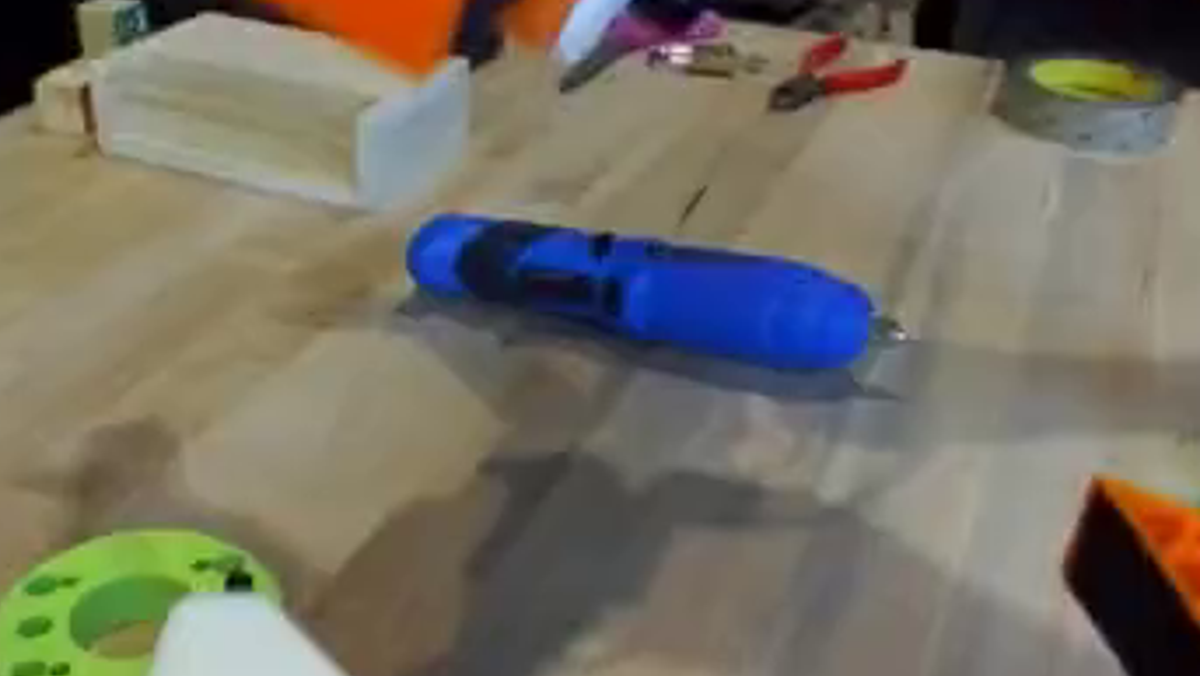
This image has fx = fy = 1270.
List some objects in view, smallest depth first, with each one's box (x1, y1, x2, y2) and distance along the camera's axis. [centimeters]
- blue electric screwdriver: [406, 214, 896, 371], 52.3 cm
- wooden block: [91, 14, 469, 210], 69.8 cm
- tape roll: [994, 56, 1183, 154], 75.4 cm
- wooden block: [35, 60, 94, 140], 76.1 cm
- red pliers: [770, 35, 906, 112], 86.0 cm

